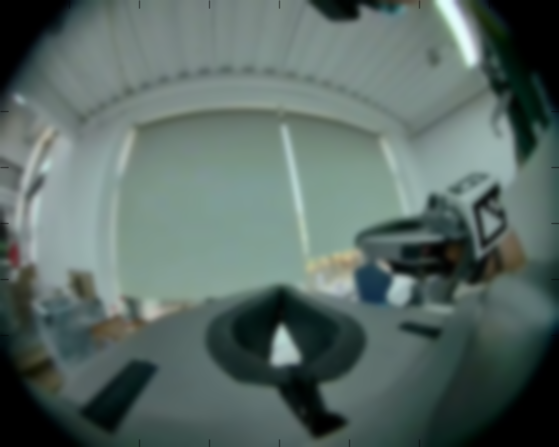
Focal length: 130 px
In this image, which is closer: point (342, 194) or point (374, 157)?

point (342, 194)

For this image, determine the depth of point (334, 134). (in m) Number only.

1.65

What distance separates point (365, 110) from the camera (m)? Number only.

1.58

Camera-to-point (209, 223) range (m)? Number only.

1.10

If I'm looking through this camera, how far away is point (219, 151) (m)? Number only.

1.22

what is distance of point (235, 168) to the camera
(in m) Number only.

1.23

